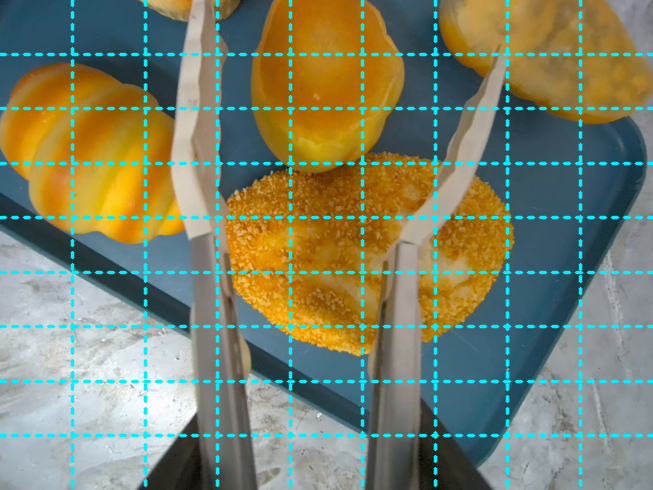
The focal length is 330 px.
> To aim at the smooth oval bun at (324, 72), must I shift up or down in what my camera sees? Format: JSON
{"value": "up"}
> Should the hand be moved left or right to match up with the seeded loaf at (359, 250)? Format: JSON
{"value": "right"}
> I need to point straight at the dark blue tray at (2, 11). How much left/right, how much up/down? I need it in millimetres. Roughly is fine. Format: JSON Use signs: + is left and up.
{"left_mm": 147, "up_mm": 102}
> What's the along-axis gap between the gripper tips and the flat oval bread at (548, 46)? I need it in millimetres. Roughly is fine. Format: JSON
{"value_mm": 142}
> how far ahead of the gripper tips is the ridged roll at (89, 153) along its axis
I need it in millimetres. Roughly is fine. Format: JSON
{"value_mm": 67}
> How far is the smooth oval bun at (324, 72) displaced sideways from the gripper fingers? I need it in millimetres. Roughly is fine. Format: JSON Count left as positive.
{"left_mm": -7}
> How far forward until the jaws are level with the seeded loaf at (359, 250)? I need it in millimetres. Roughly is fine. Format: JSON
{"value_mm": 63}
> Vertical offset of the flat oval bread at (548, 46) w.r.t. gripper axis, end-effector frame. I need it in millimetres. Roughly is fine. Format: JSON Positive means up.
{"up_mm": 88}
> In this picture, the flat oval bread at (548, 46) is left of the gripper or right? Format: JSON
{"value": "right"}
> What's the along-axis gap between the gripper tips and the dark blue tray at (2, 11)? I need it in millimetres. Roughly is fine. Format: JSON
{"value_mm": 126}
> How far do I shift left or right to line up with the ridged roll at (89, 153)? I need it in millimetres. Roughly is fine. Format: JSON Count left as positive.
{"left_mm": 86}
